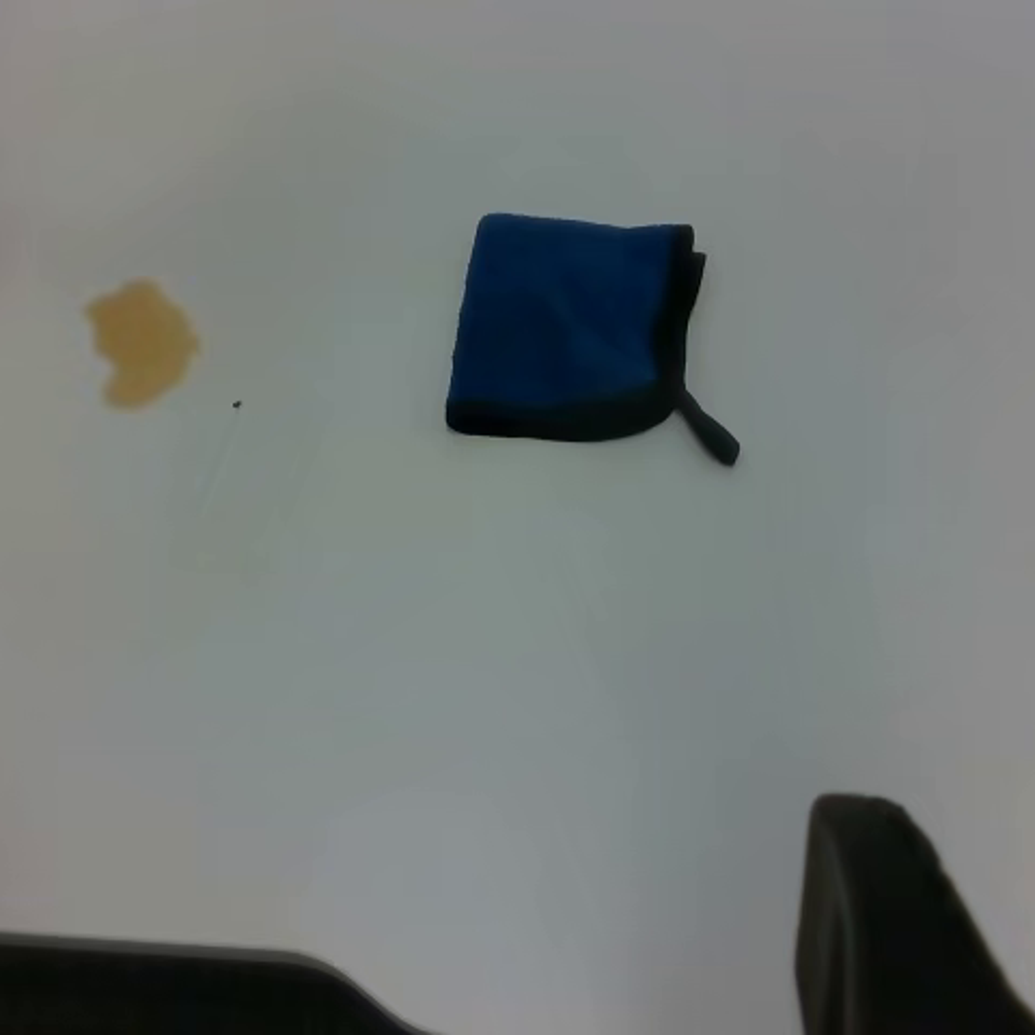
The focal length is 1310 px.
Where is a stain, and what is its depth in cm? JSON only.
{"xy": [143, 335], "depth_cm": 61.8}
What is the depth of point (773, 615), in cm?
52.7
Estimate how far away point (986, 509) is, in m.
0.550
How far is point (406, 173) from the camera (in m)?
0.670
